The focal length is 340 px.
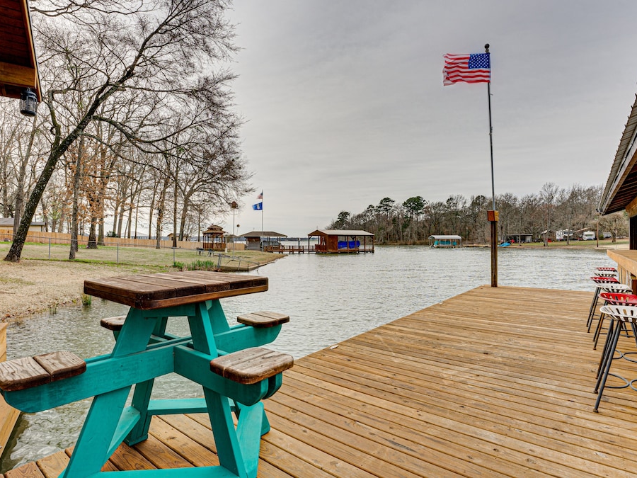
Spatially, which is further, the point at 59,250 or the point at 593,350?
the point at 59,250

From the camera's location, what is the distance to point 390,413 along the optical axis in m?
2.25

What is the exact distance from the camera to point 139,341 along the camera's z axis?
148 cm

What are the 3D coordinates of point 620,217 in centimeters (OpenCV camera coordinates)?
(3615, -260, 4083)

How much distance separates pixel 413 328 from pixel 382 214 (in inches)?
2250

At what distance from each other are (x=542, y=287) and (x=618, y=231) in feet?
148

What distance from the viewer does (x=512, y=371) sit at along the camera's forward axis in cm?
300

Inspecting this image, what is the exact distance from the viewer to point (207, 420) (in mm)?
2116

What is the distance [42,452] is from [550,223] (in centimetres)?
6210

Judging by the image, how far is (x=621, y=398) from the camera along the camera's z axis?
2.45 metres

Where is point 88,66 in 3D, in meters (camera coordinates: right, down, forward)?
(-6.45, -4.85, 9.72)

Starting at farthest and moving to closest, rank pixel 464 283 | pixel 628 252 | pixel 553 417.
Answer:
1. pixel 464 283
2. pixel 628 252
3. pixel 553 417

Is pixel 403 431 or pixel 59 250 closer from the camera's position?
pixel 403 431

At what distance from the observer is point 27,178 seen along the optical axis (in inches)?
999

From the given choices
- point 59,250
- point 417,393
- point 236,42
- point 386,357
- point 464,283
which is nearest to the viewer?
point 417,393

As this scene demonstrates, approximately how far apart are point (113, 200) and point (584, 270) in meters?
23.2

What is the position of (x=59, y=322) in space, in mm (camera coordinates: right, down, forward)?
(-4389, 1423, 5871)

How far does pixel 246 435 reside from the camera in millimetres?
1651

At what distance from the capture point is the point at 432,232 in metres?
56.7

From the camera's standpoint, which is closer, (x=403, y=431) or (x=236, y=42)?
(x=403, y=431)

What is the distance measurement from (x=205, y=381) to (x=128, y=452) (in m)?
0.77

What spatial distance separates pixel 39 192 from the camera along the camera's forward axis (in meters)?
10.3

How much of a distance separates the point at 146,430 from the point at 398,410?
1535 mm
